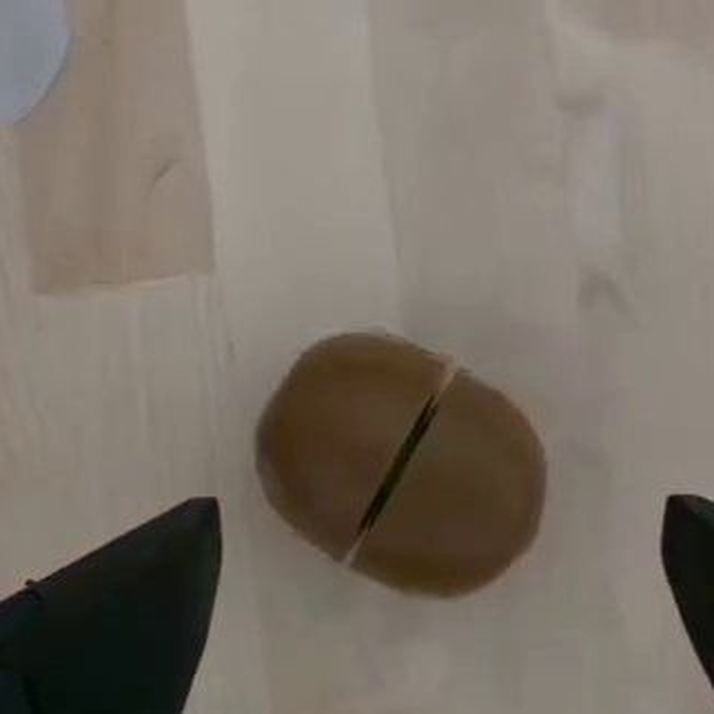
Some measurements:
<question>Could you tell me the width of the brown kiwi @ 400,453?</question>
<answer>2.6 inches</answer>
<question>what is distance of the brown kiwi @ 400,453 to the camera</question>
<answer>5.9 inches</answer>
